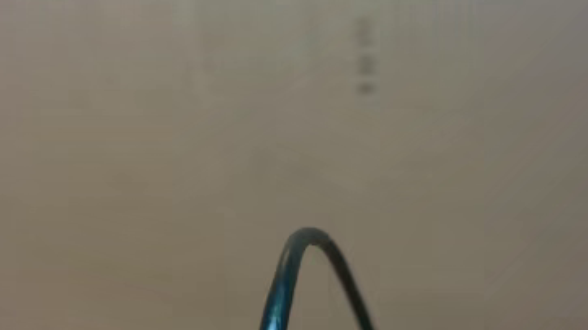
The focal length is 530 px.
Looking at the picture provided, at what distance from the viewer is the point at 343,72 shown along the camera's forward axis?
0.533 m

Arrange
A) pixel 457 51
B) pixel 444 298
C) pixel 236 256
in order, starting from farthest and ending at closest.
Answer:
1. pixel 236 256
2. pixel 444 298
3. pixel 457 51

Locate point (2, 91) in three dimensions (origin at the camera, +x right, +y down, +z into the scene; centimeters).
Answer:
(-39.6, -9.9, 70.2)

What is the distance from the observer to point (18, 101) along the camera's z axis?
2.293 feet

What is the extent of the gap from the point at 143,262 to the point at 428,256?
40.8 centimetres

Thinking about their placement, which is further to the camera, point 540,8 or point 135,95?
point 135,95

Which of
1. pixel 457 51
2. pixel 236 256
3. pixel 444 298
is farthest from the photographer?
pixel 236 256

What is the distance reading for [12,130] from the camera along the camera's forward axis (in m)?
0.731

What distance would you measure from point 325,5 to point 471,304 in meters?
0.371

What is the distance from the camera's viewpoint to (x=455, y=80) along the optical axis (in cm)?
50.1

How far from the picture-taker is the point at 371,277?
0.637m

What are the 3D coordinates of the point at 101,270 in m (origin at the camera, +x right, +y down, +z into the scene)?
(-0.301, 0.165, 0.804)

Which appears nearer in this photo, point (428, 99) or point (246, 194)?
point (428, 99)

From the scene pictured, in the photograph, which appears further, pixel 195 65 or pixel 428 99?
pixel 195 65

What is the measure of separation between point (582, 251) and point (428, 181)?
0.167m

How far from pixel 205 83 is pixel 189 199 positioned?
0.164 metres

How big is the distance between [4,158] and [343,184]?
0.514m

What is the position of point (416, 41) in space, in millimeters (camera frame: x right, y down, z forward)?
(112, -113, 496)

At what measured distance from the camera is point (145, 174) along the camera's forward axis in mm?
682

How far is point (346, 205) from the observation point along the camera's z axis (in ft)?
1.977

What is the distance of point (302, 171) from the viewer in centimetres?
60.1

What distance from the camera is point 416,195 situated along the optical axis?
1.865 feet

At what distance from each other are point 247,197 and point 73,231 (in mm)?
317
